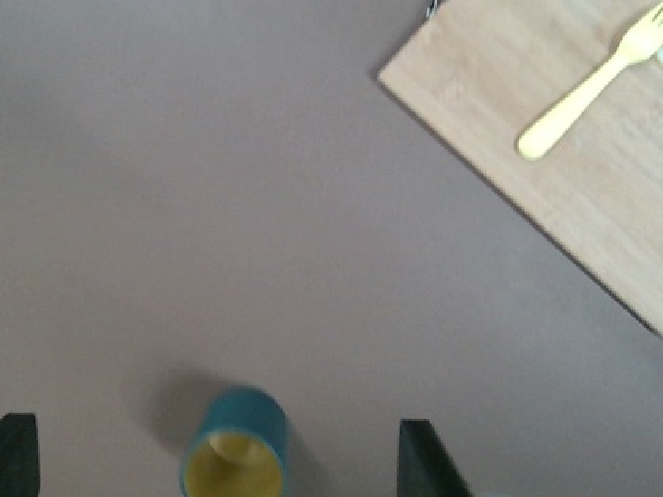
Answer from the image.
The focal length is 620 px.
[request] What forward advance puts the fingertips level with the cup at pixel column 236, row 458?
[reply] Looks like 14.8 inches.
